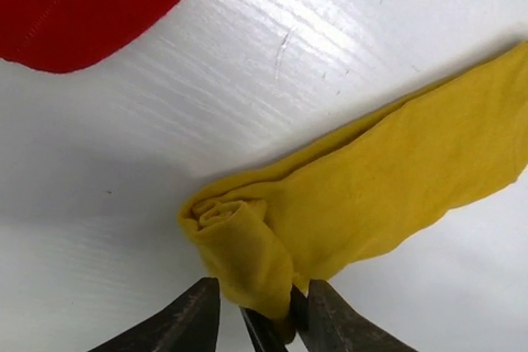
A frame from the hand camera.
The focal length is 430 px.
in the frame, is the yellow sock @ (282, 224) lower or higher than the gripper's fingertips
The yellow sock @ (282, 224) is higher in the frame.
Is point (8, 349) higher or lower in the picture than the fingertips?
Point (8, 349) is lower in the picture.
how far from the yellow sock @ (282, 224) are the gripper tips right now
About 4.5 cm straight-line.
